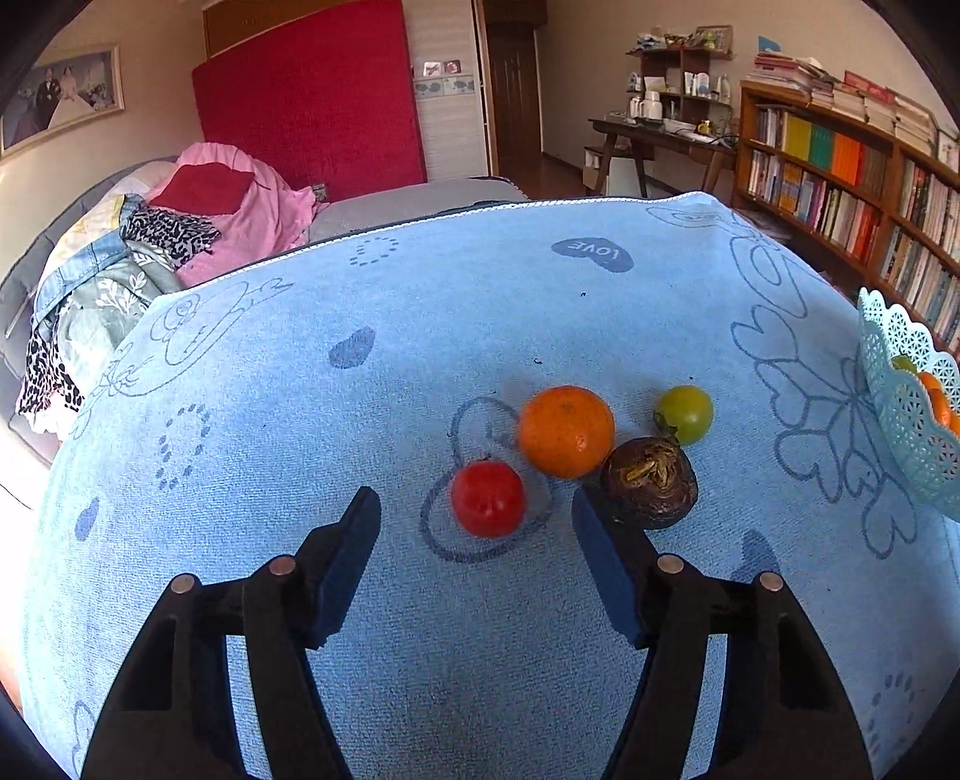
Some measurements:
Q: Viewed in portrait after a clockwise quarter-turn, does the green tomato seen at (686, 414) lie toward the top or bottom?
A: bottom
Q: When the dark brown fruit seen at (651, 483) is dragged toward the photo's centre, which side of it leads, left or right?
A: left
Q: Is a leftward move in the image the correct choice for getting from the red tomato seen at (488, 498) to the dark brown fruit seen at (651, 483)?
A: no
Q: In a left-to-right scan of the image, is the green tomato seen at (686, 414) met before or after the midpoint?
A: after
